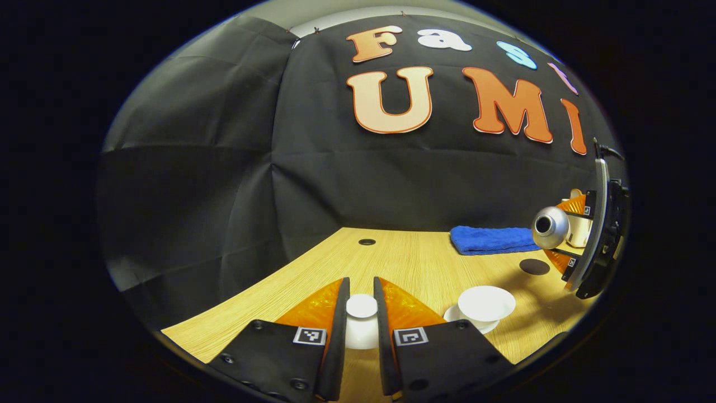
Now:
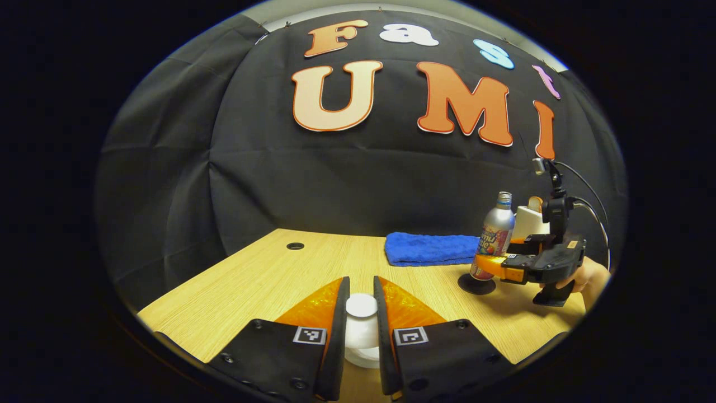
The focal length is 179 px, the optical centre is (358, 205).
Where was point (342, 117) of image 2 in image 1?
[405, 120]
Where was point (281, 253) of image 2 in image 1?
[355, 248]
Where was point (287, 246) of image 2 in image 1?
[359, 242]
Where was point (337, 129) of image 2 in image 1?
[401, 131]
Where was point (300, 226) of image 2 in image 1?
[367, 224]
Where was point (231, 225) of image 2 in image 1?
[294, 225]
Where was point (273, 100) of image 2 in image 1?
[333, 104]
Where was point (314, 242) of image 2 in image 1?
[383, 237]
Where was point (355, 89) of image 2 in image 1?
[413, 93]
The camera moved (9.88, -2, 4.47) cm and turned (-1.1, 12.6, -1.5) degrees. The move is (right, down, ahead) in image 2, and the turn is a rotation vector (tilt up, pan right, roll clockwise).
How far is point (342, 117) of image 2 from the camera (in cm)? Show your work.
Match in image 1: (405, 120)
Lens distortion: too large to triangulate
Depth ~ 50.7 cm
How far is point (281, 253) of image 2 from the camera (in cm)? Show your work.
Match in image 1: (355, 248)
Lens distortion: too large to triangulate
Depth ~ 46.9 cm
